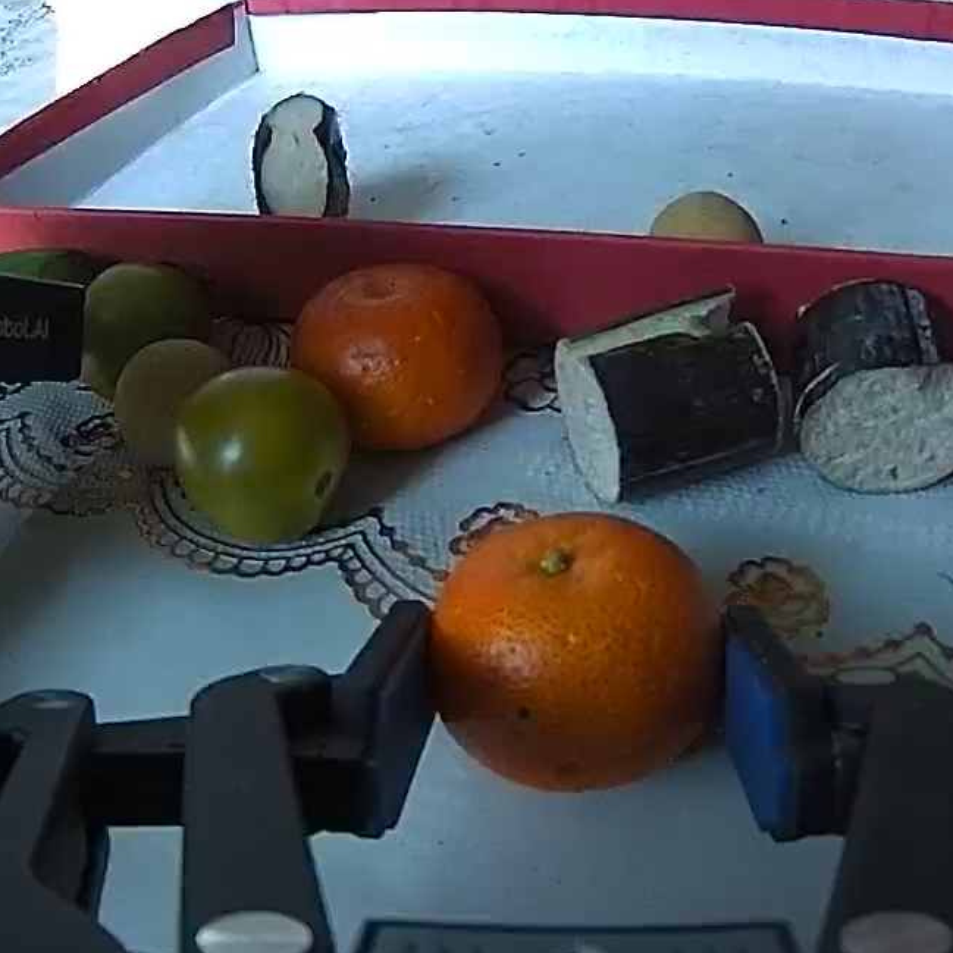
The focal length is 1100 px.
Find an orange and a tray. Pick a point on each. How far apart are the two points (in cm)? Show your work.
Orange: at (579, 633), depth ≈ 12.4 cm
Tray: at (522, 129), depth ≈ 35.9 cm
Gap across the image ≈ 10.9 cm
Depth gap = 35.9 − 12.4 = 23.5 cm
Total distance = √(gap across the image² + depth gap²) = √(10.9² + 23.5²) = 25.9 cm
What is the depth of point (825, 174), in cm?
31.6
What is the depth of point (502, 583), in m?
0.130
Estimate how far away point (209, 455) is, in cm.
19.2
